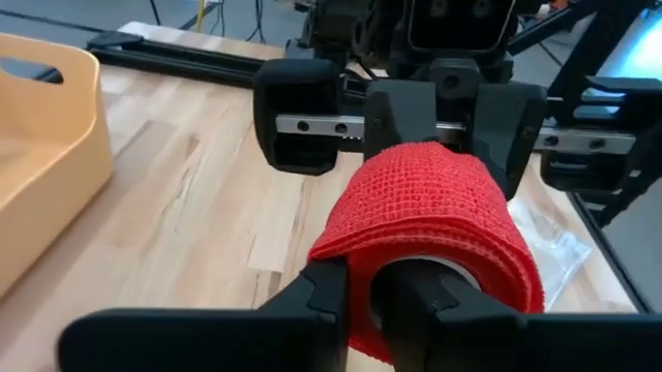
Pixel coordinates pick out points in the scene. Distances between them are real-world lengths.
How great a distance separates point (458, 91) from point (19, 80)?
16.47 inches

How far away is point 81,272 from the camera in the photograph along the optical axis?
28.5 cm

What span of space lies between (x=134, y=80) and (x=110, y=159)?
0.753 feet

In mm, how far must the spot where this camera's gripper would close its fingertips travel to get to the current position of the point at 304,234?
248

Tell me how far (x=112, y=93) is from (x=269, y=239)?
34.8cm

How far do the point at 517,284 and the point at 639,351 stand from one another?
0.05 meters

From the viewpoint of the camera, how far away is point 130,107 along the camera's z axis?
0.46 meters

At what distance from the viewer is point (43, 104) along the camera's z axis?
34.8 cm

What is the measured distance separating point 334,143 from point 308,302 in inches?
5.10

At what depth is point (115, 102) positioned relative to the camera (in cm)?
46.6

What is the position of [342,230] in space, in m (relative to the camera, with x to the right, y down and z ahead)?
(0.002, 0.011, 0.086)

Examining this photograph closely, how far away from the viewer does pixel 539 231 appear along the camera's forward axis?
41.2cm

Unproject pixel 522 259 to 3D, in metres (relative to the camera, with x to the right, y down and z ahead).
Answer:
(0.046, 0.017, 0.080)

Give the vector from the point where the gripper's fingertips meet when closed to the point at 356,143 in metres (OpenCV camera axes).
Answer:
(0.002, -0.044, 0.070)

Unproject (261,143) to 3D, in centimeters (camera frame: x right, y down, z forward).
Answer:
(-3.9, -2.5, 18.1)

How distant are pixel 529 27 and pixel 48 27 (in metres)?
3.21

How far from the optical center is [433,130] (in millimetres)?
144

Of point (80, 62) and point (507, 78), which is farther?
point (80, 62)

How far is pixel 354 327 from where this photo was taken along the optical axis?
3.66 inches

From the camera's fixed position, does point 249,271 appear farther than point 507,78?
Yes

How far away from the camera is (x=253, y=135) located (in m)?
0.46

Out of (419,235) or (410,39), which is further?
(410,39)

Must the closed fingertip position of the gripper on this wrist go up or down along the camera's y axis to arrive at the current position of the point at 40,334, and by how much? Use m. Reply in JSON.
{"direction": "down", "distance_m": 0.089}

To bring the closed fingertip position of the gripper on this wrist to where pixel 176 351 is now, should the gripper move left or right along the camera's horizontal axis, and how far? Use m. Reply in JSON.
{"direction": "left", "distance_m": 0.026}

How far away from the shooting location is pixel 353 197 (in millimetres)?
100

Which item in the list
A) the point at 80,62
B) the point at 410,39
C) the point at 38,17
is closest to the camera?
the point at 410,39

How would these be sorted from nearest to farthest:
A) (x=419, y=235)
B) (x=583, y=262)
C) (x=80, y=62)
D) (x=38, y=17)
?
(x=419, y=235) < (x=80, y=62) < (x=583, y=262) < (x=38, y=17)
